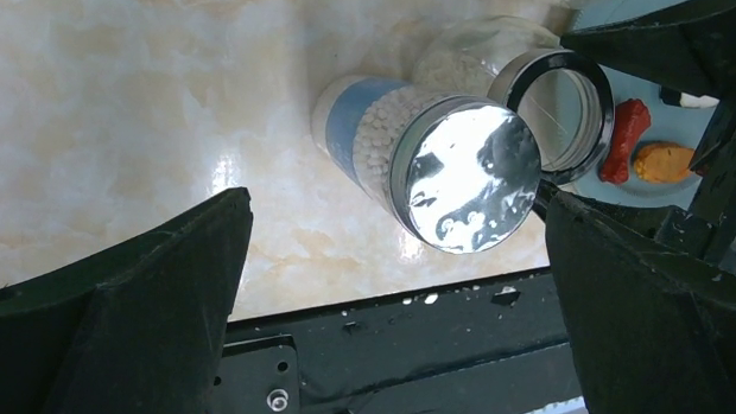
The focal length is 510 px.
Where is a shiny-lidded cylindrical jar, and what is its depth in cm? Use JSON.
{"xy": [494, 58], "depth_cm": 25.8}
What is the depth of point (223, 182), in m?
0.30
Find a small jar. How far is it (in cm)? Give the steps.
Location: (431, 147)
Edges: (409, 230), (437, 90)
Size in pixels = √((437 - 409)² + (230 - 90)²) = 143 px
True size ≈ 5.3 cm
Depth = focal length × true size / size in pixels = 510 × 5.3 / 143 = 18.9 cm
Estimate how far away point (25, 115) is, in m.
0.26
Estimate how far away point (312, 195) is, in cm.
31.9
